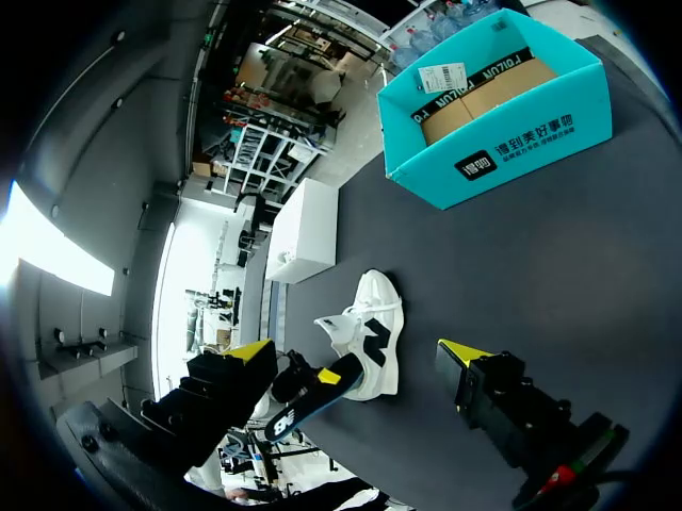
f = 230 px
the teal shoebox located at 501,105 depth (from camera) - 17.6 cm
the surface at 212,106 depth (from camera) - 221.5 cm
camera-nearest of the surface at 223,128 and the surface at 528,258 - The surface at 528,258
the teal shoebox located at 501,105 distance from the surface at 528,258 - 22.1 cm
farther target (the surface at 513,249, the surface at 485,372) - The surface at 513,249
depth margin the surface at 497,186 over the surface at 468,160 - 4.9 cm
